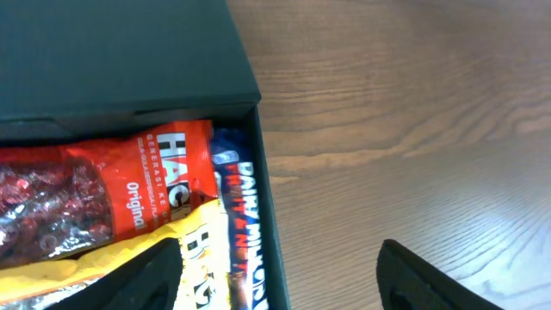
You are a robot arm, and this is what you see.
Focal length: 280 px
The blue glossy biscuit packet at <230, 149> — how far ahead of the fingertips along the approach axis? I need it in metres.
approx. 0.104 m
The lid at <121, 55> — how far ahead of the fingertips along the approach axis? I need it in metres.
approx. 0.117 m
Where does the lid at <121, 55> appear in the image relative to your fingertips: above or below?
above
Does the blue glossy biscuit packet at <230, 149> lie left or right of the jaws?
left
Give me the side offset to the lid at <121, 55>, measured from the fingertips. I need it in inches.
3.9 in to the left
